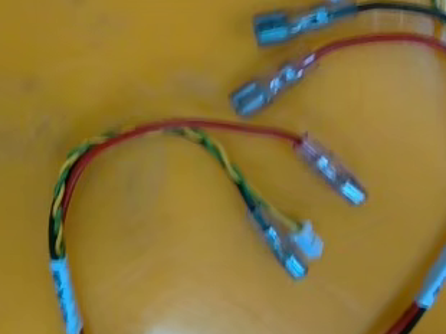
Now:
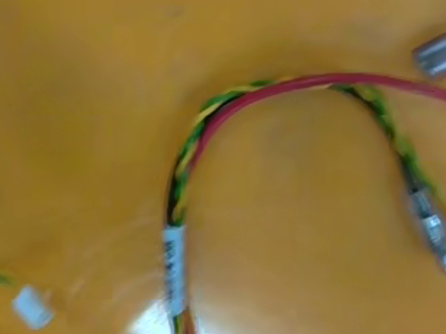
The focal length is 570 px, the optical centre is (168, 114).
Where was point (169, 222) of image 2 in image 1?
[52, 256]
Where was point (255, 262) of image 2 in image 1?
[134, 283]
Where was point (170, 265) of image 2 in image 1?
[60, 293]
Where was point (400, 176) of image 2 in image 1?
[239, 198]
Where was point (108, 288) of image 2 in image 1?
[14, 319]
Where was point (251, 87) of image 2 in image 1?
[101, 137]
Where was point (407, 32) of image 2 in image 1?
[220, 82]
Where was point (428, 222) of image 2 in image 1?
[269, 234]
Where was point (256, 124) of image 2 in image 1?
[113, 167]
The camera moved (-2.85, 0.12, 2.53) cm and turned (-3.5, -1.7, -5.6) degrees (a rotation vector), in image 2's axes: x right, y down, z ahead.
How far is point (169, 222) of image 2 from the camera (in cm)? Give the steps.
Match in image 1: (52, 256)
Lens distortion: small
With the camera's turn undone = (52, 256) rotated by (3.5, 1.7, 5.6) degrees = (59, 208)
Disparity in x = 59 - 169 = -110 px
Pixels from centre = 59 - 168 = -109 px
Depth = (focal length * move right - pixels from centre * move ahead) / disparity = (570 * (-2.85) - (-109) * 2.53) / (-110) = (-1624.5 - (-275.77)) / (-110) = -1348.73 / (-110) = 12.3 cm
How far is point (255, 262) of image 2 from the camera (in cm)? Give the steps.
Match in image 1: (134, 283)
Lens distortion: small
With the camera's turn undone = (134, 283) rotated by (3.5, 1.7, 5.6) degrees = (137, 242)
Disparity in x = 137 - 255 = -118 px
Pixels from centre = 137 - 168 = -31 px
Depth = (focal length * move right - pixels from centre * move ahead) / disparity = (570 * (-2.85) - (-31) * 2.53) / (-118) = (-1624.5 - (-78.43)) / (-118) = -1546.07 / (-118) = 13.1 cm
